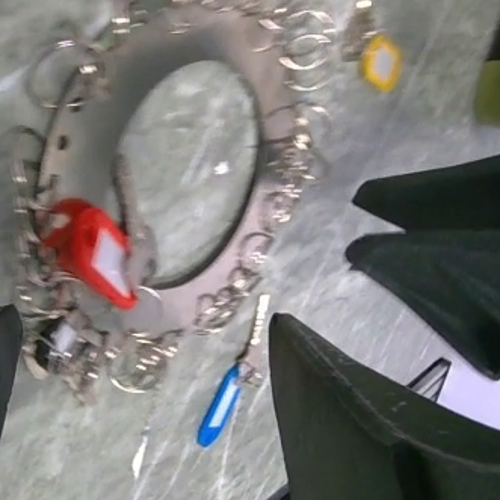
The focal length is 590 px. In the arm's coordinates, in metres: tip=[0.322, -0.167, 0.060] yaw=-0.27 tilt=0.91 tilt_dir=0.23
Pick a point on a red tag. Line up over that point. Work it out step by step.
Red tag: at (91, 245)
Spot straight below the gripper: (23, 256)
Error right in the picture ≈ 0.017 m
Error up in the picture ≈ 0.002 m
Picture right, in the arm's axes = (cos(yaw), sin(yaw)) = (cos(-0.27), sin(-0.27)) = (0.964, -0.267)
Picture up, in the arm's axes = (-sin(yaw), cos(yaw)) = (0.267, 0.964)
Move = error right · picture right + error up · picture up = 0.017 · (0.964, -0.267) + 0.002 · (0.267, 0.964) = (0.017, -0.003) m
Goal = tip + move = (0.322, -0.167) + (0.017, -0.003) = (0.339, -0.170) m
Length of the move = √(0.017² + (-0.003)²) = 0.017 m
Lined up before the move (within 0.02 m)? 0.017 < 0.02, so yes
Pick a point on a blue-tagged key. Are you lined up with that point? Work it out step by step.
Blue-tagged key: at (242, 375)
Spot straight below the gripper: (23, 256)
Error right in the picture ≈ 0.125 m
Error up in the picture ≈ -0.123 m
Picture right, in the arm's axes = (cos(yaw), sin(yaw)) = (cos(-0.27), sin(-0.27)) = (0.964, -0.267)
Picture up, in the arm's axes = (-sin(yaw), cos(yaw)) = (0.267, 0.964)
Move = error right · picture right + error up · picture up = 0.125 · (0.964, -0.267) + (-0.123) · (0.267, 0.964) = (0.088, -0.152) m
Goal = tip + move = (0.322, -0.167) + (0.088, -0.152) = (0.410, -0.319) m
Length of the move = √(0.088² + (-0.152)²) = 0.176 m
Lined up (within 0.02 m)? 0.176 ≥ 0.02, so no
